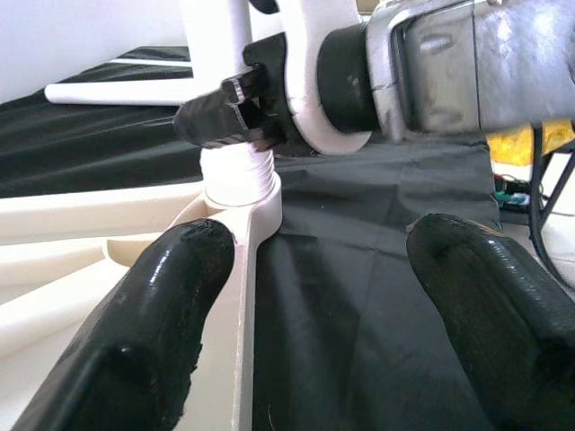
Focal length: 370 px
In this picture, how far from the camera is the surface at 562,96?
11 centimetres
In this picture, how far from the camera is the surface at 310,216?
31 centimetres
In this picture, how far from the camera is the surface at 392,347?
21 centimetres
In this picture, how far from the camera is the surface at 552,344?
6 centimetres
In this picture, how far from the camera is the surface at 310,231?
29 centimetres
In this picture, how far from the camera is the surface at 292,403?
19 centimetres
